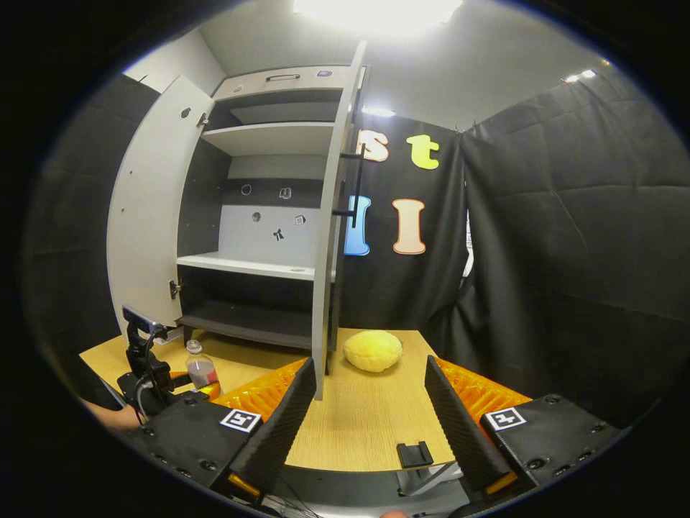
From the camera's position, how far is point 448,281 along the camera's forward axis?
1.085 metres

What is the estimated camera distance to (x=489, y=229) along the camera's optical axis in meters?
0.882

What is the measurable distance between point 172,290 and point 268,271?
361mm

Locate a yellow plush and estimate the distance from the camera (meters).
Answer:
(372,350), 0.624 meters

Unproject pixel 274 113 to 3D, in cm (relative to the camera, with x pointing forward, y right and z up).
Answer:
(64.6, -27.1, 59.5)

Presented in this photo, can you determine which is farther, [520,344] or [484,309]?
[484,309]

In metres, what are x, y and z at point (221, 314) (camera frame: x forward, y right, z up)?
(0.688, -0.432, -0.211)

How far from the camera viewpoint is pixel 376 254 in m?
1.064

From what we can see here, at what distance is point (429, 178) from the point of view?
108.9cm

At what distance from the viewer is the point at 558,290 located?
1.597 feet

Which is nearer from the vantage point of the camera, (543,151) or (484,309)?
(543,151)

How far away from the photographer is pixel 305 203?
0.775 meters

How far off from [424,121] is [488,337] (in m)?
1.456

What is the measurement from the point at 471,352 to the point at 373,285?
2.030 feet

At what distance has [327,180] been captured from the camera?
0.957 ft

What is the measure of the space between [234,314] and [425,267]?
88.9cm

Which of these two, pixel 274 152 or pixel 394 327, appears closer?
pixel 274 152

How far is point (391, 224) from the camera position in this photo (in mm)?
1063
